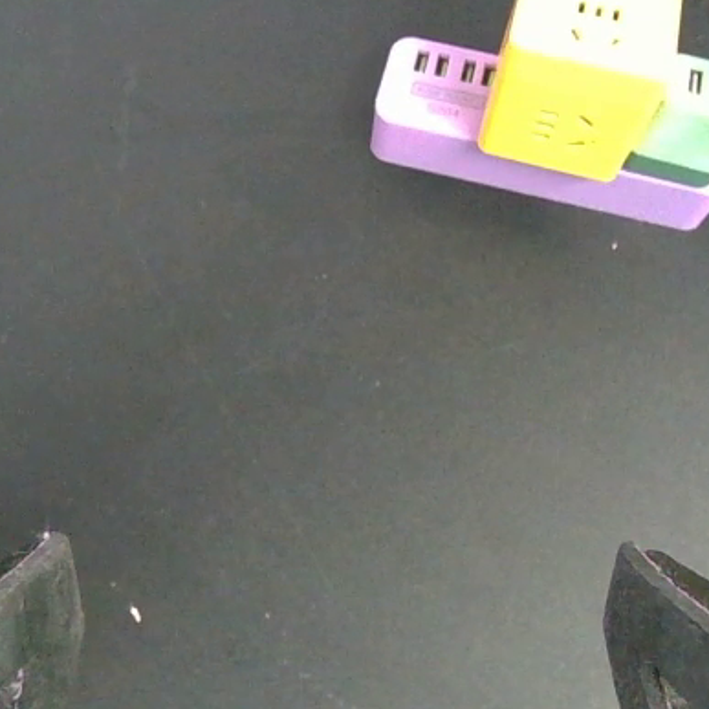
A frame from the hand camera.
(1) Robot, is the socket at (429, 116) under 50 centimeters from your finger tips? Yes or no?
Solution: Yes.
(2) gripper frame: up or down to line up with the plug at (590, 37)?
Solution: In the gripper's frame, pointing straight at the plug at (590, 37) requires the gripper to move up.
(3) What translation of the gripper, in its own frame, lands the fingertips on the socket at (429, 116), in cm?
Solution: It's 3.5 centimeters right, 2.5 centimeters up and 24.9 centimeters forward in the gripper's frame.
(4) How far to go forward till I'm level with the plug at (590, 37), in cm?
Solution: 20.2 centimeters more.
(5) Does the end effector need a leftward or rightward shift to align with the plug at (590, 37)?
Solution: My answer: right.
